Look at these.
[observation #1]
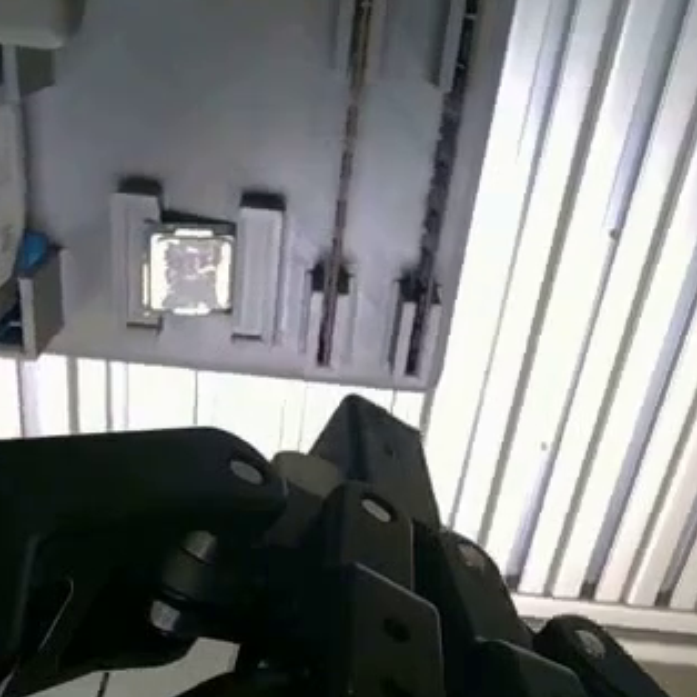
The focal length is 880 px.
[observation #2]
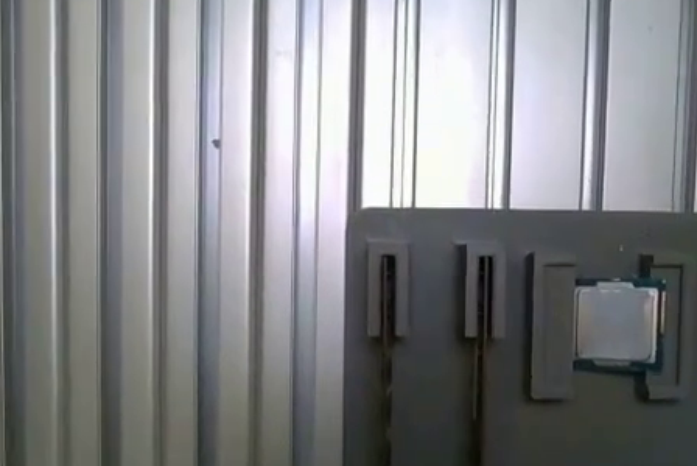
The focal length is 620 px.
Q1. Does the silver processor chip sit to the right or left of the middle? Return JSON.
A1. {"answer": "right"}

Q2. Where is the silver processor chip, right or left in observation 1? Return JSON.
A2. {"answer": "left"}

